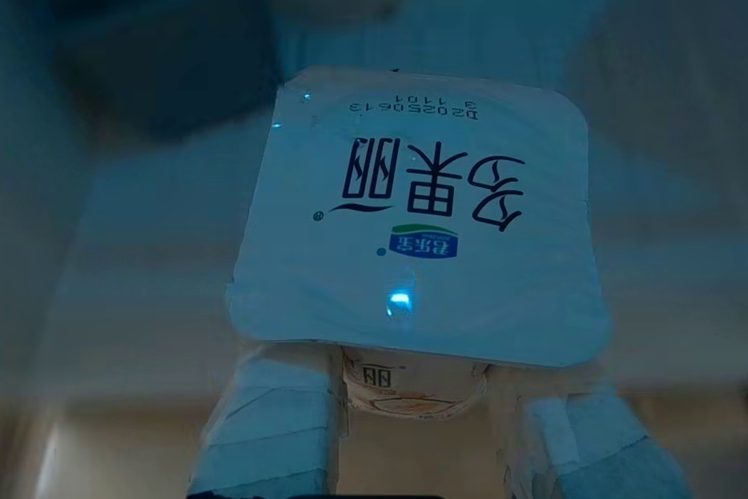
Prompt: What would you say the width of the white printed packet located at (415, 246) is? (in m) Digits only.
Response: 0.063

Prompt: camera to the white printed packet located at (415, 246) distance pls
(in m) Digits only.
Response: 0.090

